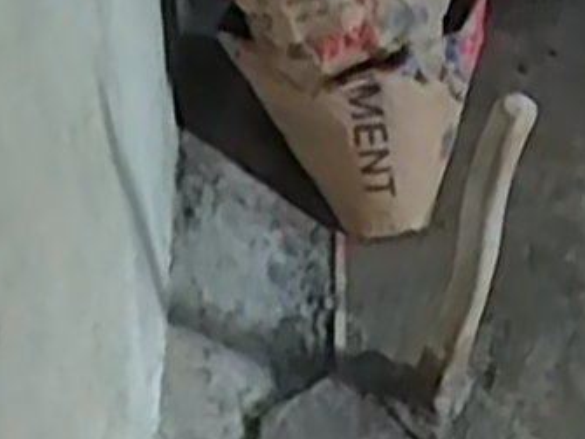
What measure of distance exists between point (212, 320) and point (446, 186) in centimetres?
37.2

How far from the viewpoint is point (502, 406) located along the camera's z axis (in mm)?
1590

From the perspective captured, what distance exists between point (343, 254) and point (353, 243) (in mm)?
20

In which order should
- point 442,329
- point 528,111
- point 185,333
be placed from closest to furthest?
point 528,111, point 442,329, point 185,333

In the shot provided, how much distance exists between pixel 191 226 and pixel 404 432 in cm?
37.3

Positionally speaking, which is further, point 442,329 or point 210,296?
point 210,296

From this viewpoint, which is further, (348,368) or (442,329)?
(348,368)

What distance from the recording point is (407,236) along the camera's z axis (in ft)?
5.76

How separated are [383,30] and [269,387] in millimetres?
430

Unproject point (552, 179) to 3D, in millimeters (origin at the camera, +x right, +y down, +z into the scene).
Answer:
(350, -54, 1824)

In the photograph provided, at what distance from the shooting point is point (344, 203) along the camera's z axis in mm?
1733

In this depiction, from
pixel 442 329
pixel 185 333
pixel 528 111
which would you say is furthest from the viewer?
pixel 185 333

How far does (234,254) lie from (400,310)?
23.0 centimetres

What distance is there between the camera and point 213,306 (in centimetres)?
163.0

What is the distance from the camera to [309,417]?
153.8cm

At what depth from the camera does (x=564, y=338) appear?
1652 millimetres

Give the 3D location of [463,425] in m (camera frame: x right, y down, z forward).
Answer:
(0.197, 0.238, 1.568)

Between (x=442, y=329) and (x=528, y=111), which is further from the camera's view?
(x=442, y=329)

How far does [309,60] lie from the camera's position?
1.57 meters

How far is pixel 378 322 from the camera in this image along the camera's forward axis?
1.60 metres

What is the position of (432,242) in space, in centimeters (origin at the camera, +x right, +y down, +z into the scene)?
(17.8, 2.9, 173.5)

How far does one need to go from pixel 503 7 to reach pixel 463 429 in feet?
2.32

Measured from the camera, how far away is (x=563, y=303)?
1673 millimetres
